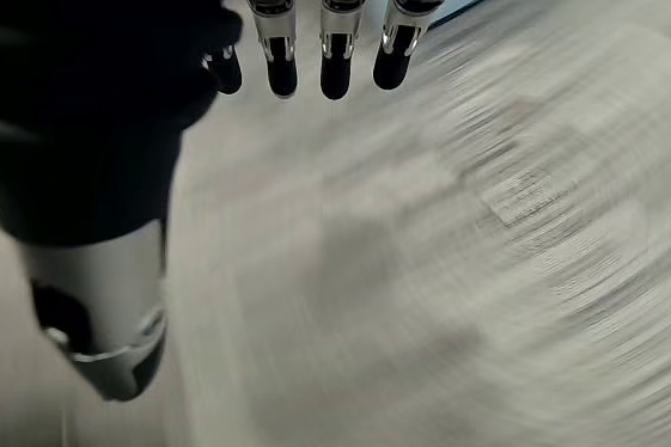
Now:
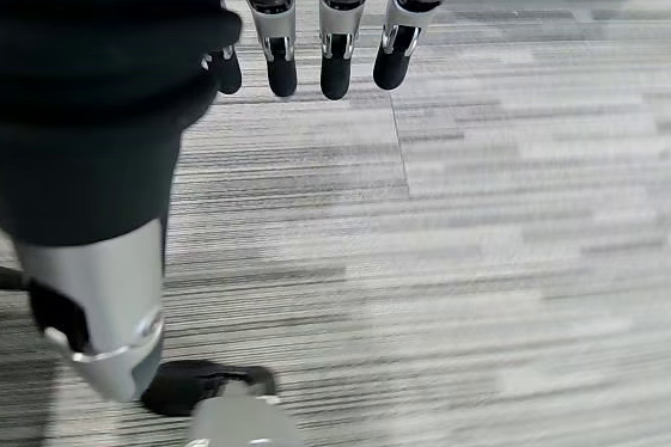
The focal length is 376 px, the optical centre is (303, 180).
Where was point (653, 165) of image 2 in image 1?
out of view
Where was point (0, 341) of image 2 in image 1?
out of view
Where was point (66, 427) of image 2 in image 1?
out of view
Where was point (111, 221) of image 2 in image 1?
on the gripper
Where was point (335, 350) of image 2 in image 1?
[513, 427]
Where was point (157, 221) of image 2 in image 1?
on the gripper
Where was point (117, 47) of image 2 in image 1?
on the gripper
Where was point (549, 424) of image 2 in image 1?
out of view
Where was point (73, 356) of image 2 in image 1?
on the gripper
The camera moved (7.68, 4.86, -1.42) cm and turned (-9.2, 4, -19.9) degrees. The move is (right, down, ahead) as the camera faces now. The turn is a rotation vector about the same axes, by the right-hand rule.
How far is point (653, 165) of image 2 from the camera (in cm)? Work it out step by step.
Match in image 1: out of view, so can't triangulate
Depth ≈ 69.7 cm
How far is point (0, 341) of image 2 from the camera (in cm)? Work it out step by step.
Match in image 1: out of view, so can't triangulate
Depth ≈ 54.8 cm
